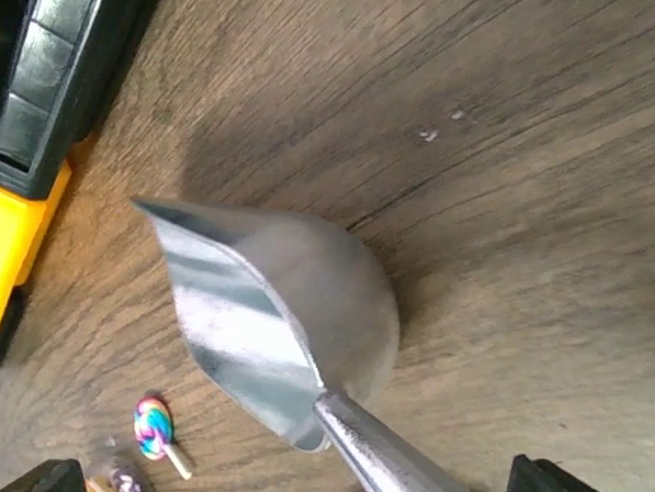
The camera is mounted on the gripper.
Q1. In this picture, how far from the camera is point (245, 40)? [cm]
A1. It's roughly 18.5 cm from the lens.

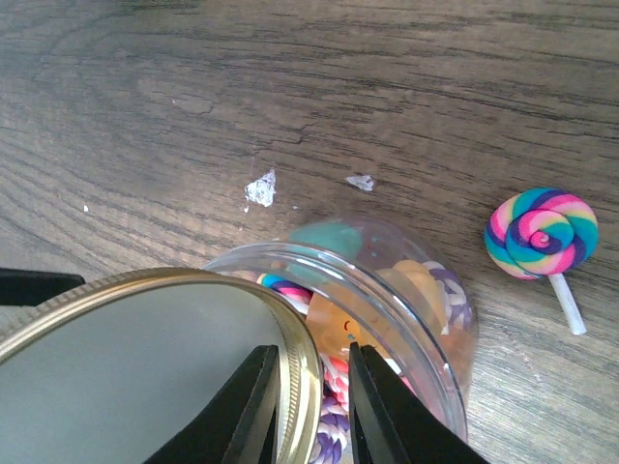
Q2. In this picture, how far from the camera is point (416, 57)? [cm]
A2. It's roughly 11.7 cm from the lens.

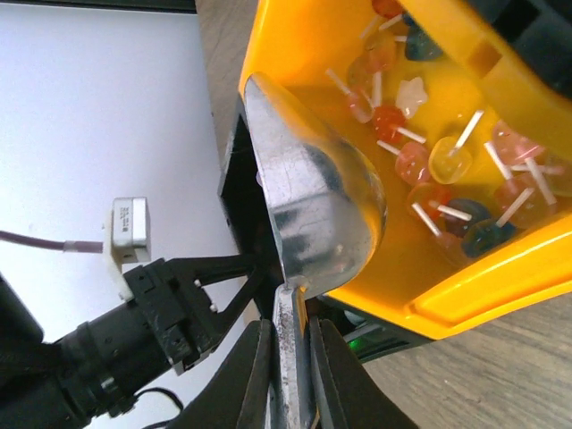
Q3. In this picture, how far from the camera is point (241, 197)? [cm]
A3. It's roughly 30.1 cm from the lens.

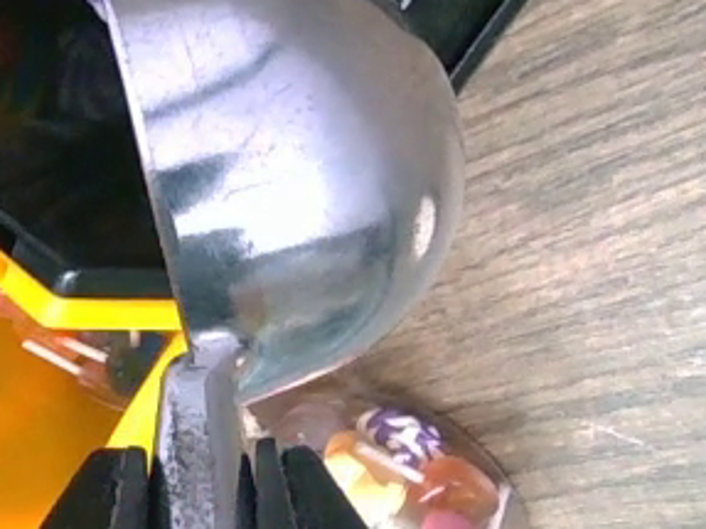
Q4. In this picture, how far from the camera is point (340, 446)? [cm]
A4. It's roughly 26.0 cm from the lens.

